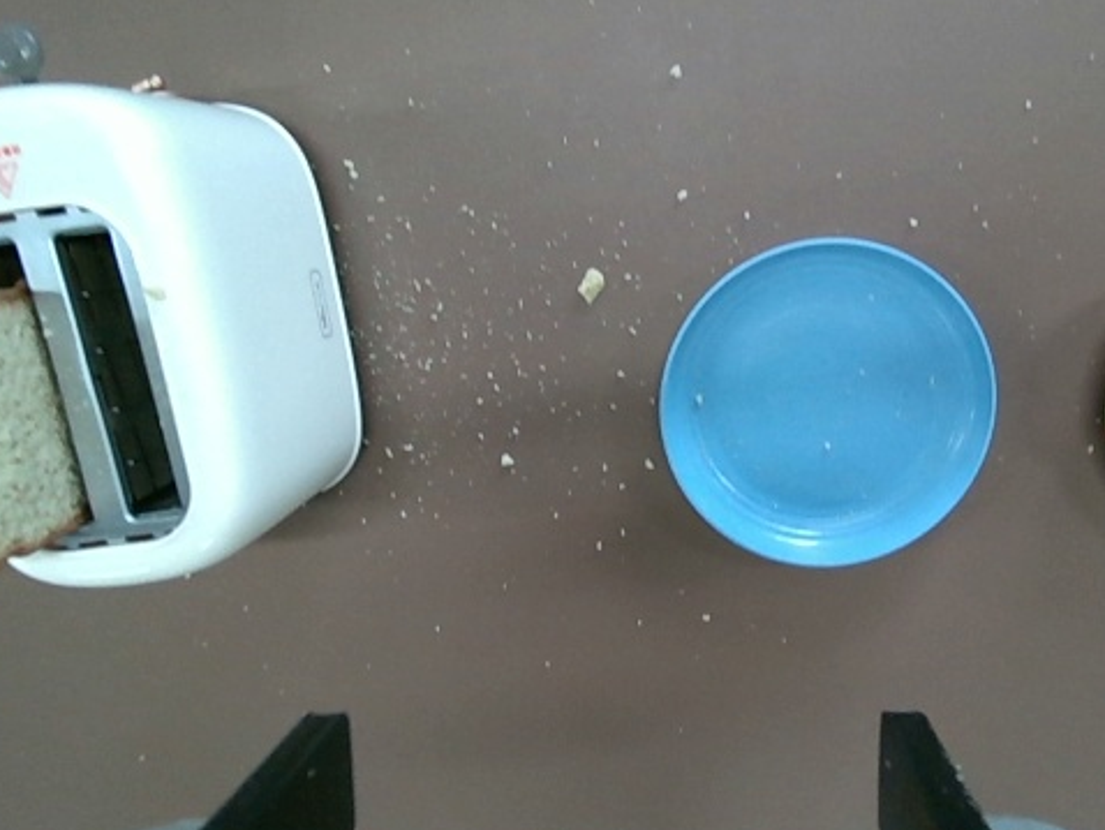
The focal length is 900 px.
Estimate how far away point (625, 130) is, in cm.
51.7
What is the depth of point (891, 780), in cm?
14.0
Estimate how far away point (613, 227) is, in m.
0.529
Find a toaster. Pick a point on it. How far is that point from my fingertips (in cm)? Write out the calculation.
Where the fingertips would meet: at (619, 732), depth ≈ 16.4 cm
Toaster: at (156, 220), depth ≈ 37.2 cm
Ahead = object depth − fingertip depth = 37.2 − 16.4 = 20.8 cm
Right of the fingertips ≈ -20.7 cm
Down from the fingertips ≈ -13.5 cm
Straight-line distance = √(ahead² + right² + down²) = √(20.8² + (-20.7)² + (-13.5)²) = 32.3 cm
